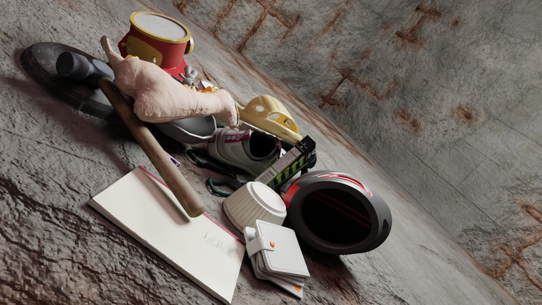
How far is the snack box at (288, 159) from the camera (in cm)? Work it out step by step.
Opposite edges: (264, 184), (314, 141)
Real size parallel to the image plane ≈ 13.9 cm
Apparent size = √((314 - 264)² + (184 - 141)²) = 66 px
Focal length ≈ 390 px
Distance = focal length × real size / apparent size = 390 × 13.9 / 66 = 82.1 cm
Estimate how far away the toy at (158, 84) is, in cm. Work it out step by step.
Opposite edges: (107, 56), (237, 117)
Real size parallel to the image plane ≈ 25.8 cm
Apparent size = √((237 - 107)² + (117 - 56)²) = 144 px
Distance = focal length × real size / apparent size = 390 × 25.8 / 144 = 69.9 cm
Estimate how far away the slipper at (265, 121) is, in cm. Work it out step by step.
Opposite edges: (237, 106), (302, 136)
Real size parallel to the image plane ≈ 16.2 cm
Apparent size = √((302 - 237)² + (136 - 106)²) = 72 px
Distance = focal length × real size / apparent size = 390 × 16.2 / 72 = 87.8 cm
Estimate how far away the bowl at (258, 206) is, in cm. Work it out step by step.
Opposite edges: (222, 206), (285, 206)
Real size parallel to the image plane ≈ 11.3 cm
Apparent size = 285 - 222 = 63 px
Distance = focal length × real size / apparent size = 390 × 11.3 / 63 = 70.0 cm
